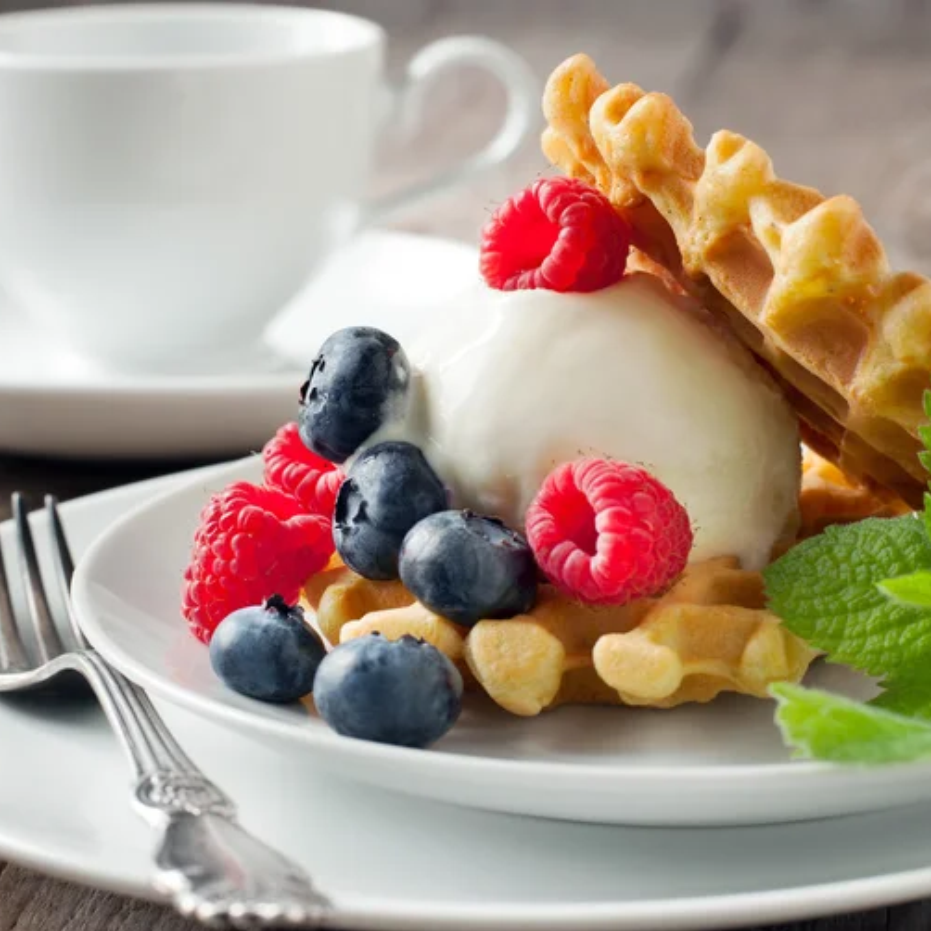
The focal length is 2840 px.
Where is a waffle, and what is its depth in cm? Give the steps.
Pixel: (590, 640)
Endpoints: (319, 622), (813, 655)
Size in the image = sqrt((813 - 319)^2 + (655 - 622)^2) = 495 px
Actual size ≈ 6.3 cm
Depth = focal length * actual size / size in the image = 2840 * 6.3 / 495 = 36.1 cm
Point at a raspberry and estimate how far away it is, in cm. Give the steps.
Pixel: (609, 531)
Endpoints: (529, 507), (687, 557)
Size in the image = sqrt((687 - 529)^2 + (557 - 507)^2) = 166 px
Actual size ≈ 2.1 cm
Depth = focal length * actual size / size in the image = 2840 * 2.1 / 166 = 35.9 cm
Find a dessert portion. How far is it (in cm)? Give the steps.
Pixel: (579, 446)
Endpoints: (229, 685), (874, 240)
Size in the image = sqrt((874 - 229)^2 + (685 - 240)^2) = 784 px
Actual size ≈ 10.5 cm
Depth = focal length * actual size / size in the image = 2840 * 10.5 / 784 = 38.0 cm
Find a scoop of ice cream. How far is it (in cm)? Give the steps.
Pixel: (607, 405)
Endpoints: (414, 360), (800, 457)
Size in the image = sqrt((800 - 414)^2 + (457 - 360)^2) = 398 px
Actual size ≈ 5.4 cm
Depth = focal length * actual size / size in the image = 2840 * 5.4 / 398 = 38.5 cm
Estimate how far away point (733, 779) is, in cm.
31.8
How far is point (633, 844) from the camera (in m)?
0.33
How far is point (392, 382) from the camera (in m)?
0.38
